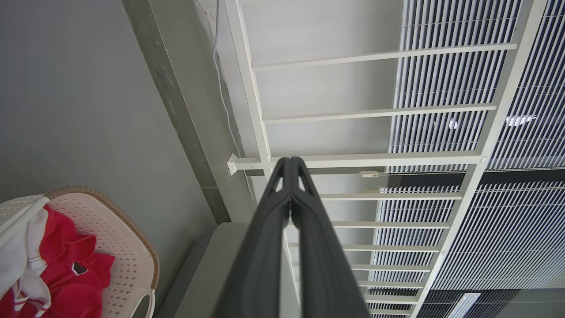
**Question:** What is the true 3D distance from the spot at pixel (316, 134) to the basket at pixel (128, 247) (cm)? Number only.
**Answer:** 86.2

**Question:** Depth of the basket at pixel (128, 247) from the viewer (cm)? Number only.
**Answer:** 41.2

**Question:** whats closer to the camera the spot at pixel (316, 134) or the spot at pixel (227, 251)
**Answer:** spot at pixel (227, 251)

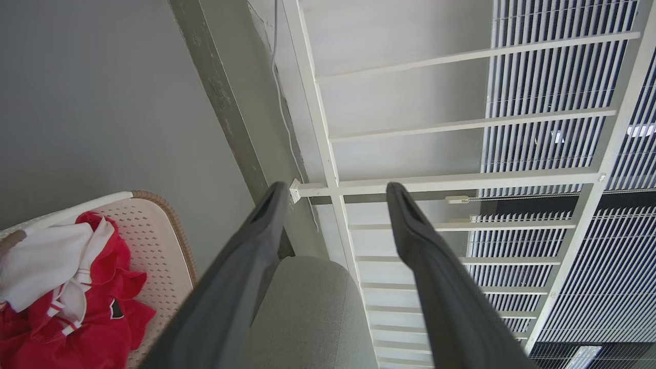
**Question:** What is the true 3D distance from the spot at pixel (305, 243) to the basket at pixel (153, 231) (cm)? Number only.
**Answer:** 71.5

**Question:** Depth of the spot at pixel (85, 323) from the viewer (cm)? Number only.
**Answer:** 32.6

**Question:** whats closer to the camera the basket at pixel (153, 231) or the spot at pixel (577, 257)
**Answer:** basket at pixel (153, 231)

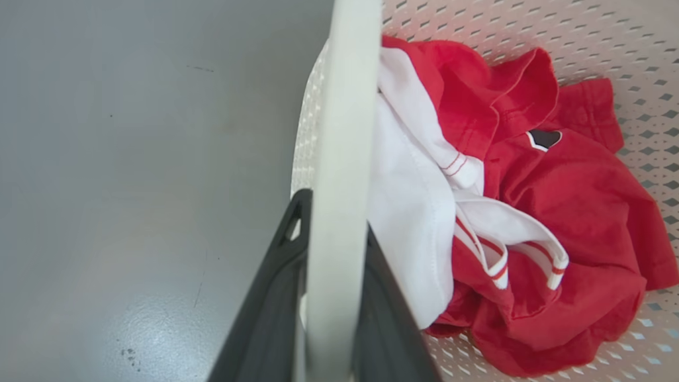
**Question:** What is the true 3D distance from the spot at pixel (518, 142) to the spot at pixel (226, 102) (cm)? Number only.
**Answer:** 18.2

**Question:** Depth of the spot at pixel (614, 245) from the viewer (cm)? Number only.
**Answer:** 19.9

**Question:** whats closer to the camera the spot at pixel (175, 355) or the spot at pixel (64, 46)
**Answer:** spot at pixel (64, 46)

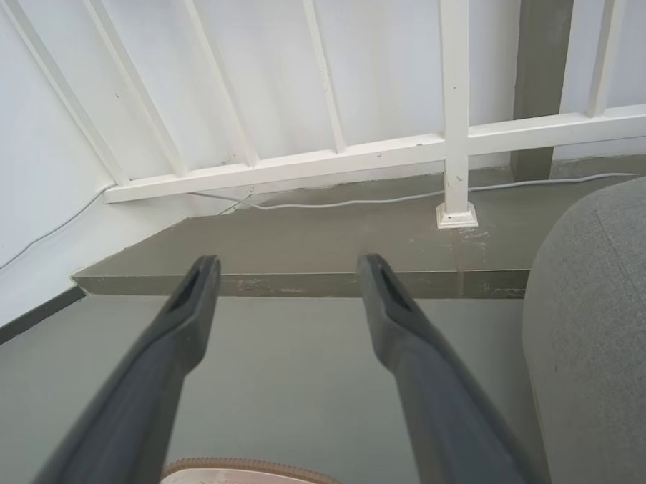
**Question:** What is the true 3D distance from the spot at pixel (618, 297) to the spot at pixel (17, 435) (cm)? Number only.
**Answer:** 97.0

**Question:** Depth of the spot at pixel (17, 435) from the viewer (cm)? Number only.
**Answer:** 62.3

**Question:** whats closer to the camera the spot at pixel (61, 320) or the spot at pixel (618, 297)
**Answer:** spot at pixel (618, 297)

